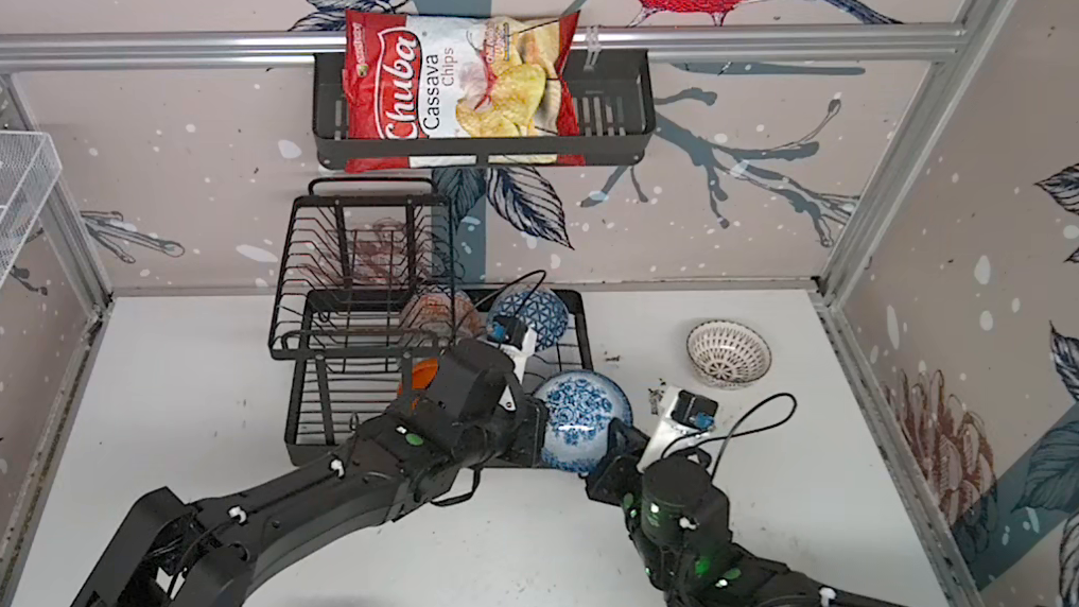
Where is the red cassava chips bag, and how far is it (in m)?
(504, 110), 0.906 m
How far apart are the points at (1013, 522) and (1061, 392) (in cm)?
17.6
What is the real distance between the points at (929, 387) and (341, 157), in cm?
85.4
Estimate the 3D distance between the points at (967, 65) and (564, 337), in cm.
60.9
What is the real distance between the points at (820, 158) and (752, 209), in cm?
11.9
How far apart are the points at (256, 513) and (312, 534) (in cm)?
5.4
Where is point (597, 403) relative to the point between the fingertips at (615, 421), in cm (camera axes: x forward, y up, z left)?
1.4, 1.9, 1.7
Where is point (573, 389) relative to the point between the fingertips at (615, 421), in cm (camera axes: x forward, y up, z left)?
1.3, 3.5, 4.5
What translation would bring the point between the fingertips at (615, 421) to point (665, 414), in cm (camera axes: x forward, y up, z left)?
-10.5, 1.7, -2.3
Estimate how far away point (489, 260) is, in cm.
127.1
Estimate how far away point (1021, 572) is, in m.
0.91
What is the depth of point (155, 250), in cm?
123.9
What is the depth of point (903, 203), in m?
1.13
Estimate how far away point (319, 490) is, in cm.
56.6
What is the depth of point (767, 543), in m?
0.96
